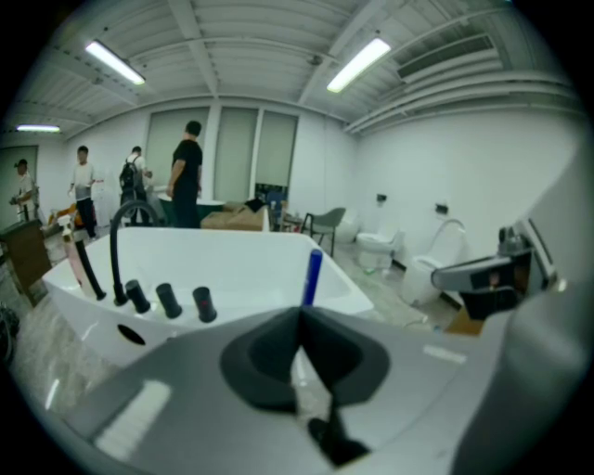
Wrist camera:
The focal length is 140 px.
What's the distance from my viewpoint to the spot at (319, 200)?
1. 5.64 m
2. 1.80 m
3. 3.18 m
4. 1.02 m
3
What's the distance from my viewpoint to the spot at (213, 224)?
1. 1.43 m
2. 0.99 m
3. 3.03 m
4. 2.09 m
1
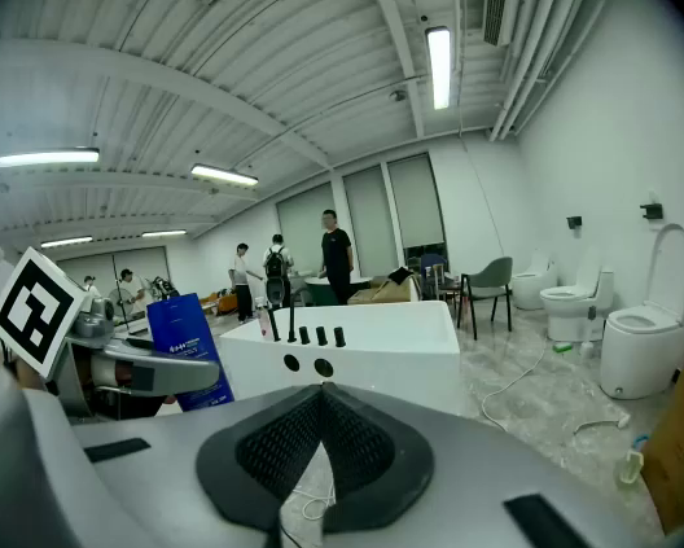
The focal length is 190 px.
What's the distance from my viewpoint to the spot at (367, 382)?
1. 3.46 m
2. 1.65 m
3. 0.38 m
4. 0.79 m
4
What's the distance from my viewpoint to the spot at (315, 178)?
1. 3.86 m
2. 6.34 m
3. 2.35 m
1
